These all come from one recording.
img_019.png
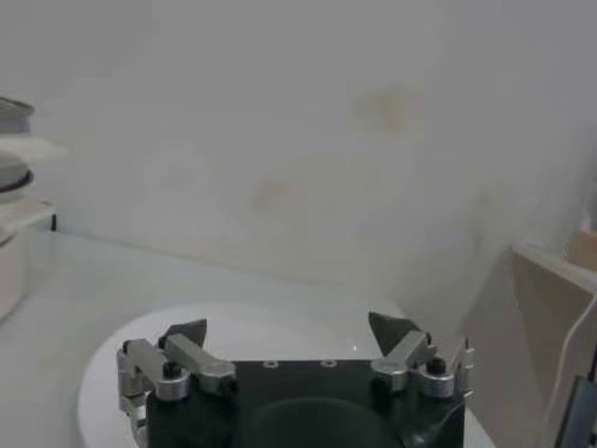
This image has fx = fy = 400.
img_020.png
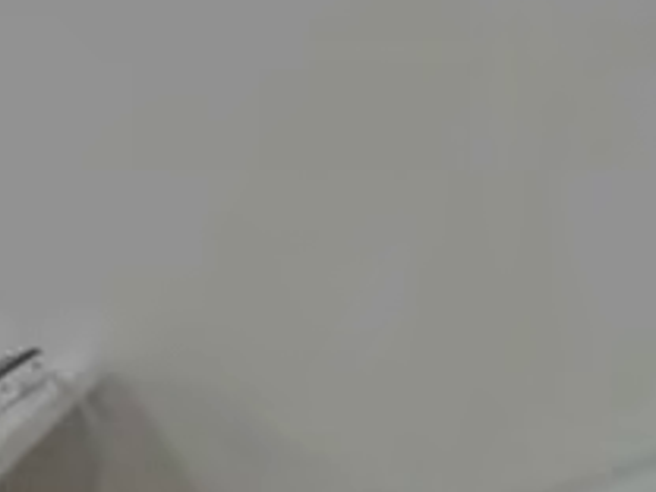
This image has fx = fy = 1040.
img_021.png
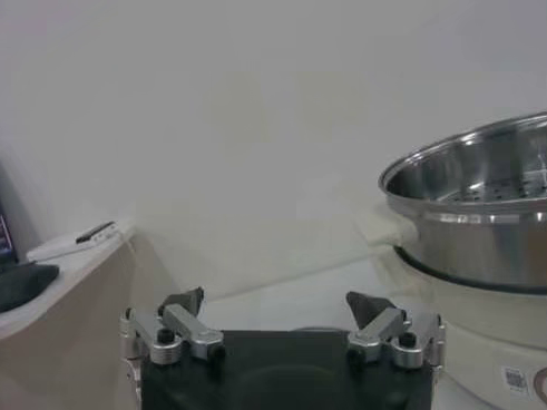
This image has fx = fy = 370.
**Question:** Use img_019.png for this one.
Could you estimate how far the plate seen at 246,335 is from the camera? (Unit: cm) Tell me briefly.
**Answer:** Maybe 47.7 cm.

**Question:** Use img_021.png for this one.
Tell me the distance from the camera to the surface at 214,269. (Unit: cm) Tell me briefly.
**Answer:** Somewhere near 75.3 cm.

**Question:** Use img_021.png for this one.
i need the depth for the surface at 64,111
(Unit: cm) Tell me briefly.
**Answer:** 68.7 cm from the camera.

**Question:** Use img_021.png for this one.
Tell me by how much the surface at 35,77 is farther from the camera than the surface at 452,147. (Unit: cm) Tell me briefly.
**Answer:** About 20.1 cm further away.

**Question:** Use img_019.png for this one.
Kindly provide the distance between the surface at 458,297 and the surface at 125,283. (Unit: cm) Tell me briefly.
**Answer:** Approximately 58.2 cm.

